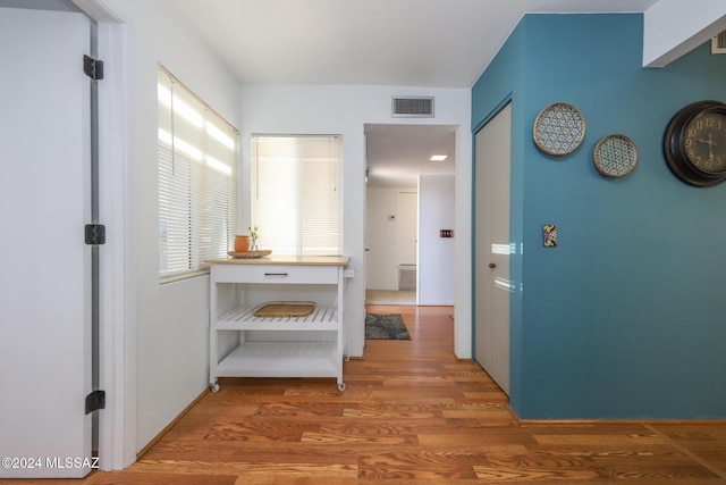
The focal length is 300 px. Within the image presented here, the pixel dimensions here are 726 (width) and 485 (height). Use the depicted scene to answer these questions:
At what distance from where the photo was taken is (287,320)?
2260 millimetres

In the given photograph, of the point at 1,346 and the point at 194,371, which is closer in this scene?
the point at 1,346

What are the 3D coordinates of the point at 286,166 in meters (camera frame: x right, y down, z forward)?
(-0.72, -0.72, 2.85)

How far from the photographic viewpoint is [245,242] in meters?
2.42

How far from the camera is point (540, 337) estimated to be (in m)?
1.88

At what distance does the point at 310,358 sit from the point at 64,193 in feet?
5.95

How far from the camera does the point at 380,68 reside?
2.49 meters

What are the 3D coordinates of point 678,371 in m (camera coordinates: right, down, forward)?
(1.97, 0.80, 1.88)

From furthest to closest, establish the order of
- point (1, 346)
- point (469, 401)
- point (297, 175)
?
point (297, 175)
point (469, 401)
point (1, 346)

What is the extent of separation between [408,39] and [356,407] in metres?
2.56

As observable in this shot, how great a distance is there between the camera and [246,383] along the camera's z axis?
239 centimetres

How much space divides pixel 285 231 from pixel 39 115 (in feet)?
5.70

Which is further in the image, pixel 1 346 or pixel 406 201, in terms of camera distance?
pixel 406 201

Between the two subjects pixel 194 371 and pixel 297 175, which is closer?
pixel 194 371

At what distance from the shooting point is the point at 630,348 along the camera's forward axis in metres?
1.87

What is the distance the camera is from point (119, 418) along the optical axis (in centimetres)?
146

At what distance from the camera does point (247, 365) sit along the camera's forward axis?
2289mm

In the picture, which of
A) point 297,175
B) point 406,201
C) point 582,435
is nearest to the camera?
point 582,435

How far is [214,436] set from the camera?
1745 millimetres

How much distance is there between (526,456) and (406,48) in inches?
106

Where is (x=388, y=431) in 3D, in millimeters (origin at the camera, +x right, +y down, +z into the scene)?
(152, 1123, 1805)

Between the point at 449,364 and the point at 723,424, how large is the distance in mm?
1700

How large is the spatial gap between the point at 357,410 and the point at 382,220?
5055 mm
